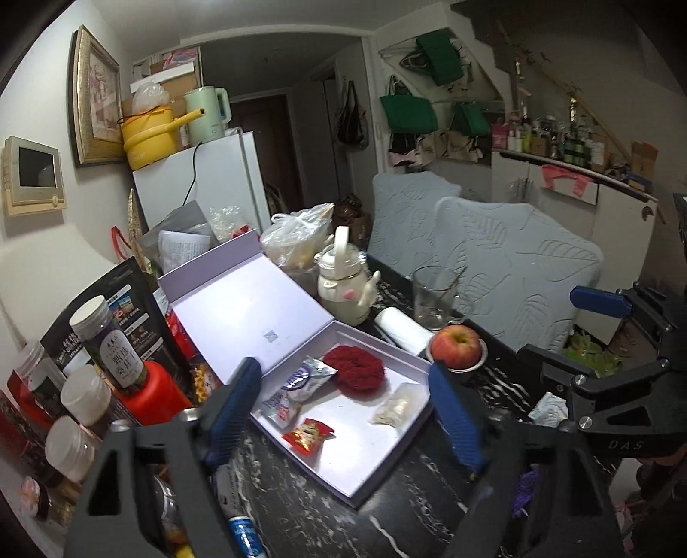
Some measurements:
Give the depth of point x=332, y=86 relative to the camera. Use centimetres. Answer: around 234.3cm
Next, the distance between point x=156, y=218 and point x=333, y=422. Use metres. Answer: around 0.965m
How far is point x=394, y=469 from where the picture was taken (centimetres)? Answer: around 28.2cm
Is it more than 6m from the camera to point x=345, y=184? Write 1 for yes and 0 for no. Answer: 0
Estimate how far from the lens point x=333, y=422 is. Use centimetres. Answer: around 35.4cm
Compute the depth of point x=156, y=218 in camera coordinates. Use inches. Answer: around 31.9in
